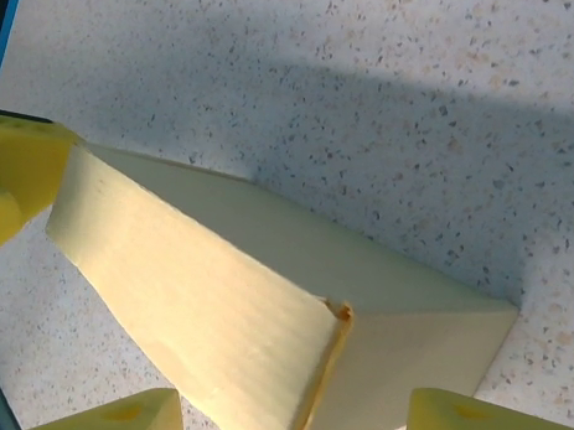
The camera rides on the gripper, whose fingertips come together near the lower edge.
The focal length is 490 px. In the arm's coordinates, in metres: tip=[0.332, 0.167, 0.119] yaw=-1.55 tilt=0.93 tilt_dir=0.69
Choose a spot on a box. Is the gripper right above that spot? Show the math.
Box: pixel (260, 301)
Where the gripper would land: (338, 403)
Error right in the picture ≈ -0.016 m
Error up in the picture ≈ 0.022 m
Picture right, in the arm's axes = (cos(yaw), sin(yaw)) = (cos(-1.55), sin(-1.55)) = (0.021, -1.000)
Picture up, in the arm's axes = (-sin(yaw), cos(yaw)) = (1.000, 0.021)
Move = error right × picture right + error up × picture up = -0.016 × (0.021, -1.000) + 0.022 × (1.000, 0.021) = (0.022, 0.016) m
Target = tip + move = (0.332, 0.167) + (0.022, 0.016) = (0.354, 0.183) m
Length of the move = √(0.022² + 0.016²) = 0.027 m
Lined up (within 0.02 m)? 0.027 ≥ 0.02, so no
